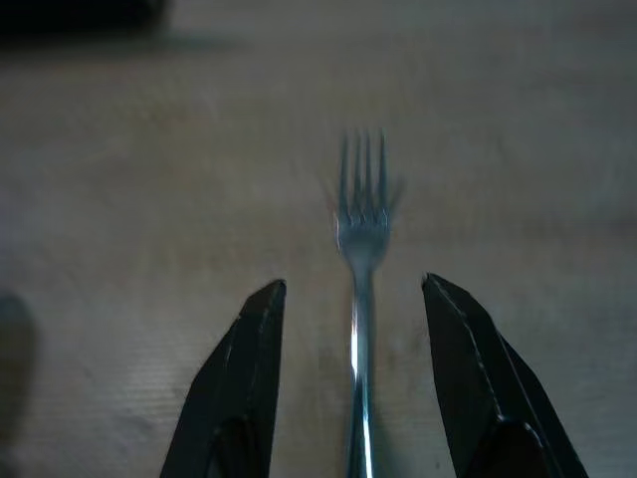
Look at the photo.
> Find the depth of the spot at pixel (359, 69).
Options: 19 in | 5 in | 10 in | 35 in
10 in
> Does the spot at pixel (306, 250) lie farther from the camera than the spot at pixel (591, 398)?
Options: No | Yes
Yes
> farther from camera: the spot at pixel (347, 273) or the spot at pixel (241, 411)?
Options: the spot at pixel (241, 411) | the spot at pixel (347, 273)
the spot at pixel (347, 273)
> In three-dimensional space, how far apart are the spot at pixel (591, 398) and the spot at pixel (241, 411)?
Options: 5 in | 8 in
5 in
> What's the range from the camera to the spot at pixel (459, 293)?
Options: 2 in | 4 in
4 in
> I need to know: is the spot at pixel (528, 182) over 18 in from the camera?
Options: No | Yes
No
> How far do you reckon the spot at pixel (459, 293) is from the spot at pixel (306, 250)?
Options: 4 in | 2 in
4 in
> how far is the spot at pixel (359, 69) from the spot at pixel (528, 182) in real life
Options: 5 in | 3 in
5 in
